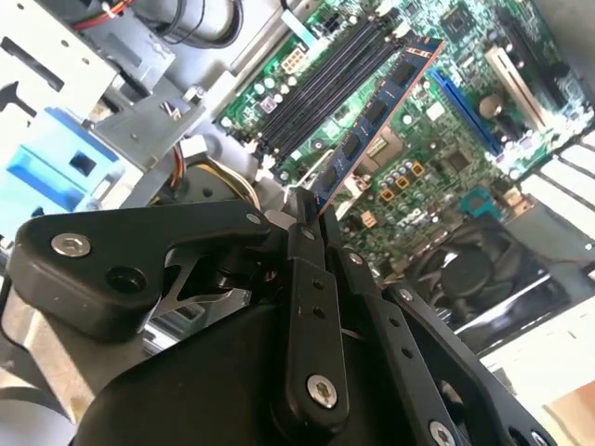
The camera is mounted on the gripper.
I'd like to know how much farther the spot at pixel column 276, row 153 is than the spot at pixel column 100, row 315 from where the camera is. [cm] No need to be exact. Number only. 27
Can you tell how far the spot at pixel column 208, row 280 is from the camera in cm? No need to be exact. Number only. 11
From this vantage point, how far off is the spot at pixel column 86, row 345 in cm? No need to be exact. Number only. 6
The spot at pixel column 577, row 142 is how far from the camera in cm? No need to be exact. Number only. 34
Depth order question: does the spot at pixel column 128, row 345 come after the spot at pixel column 138, row 95 going away from the camera? No
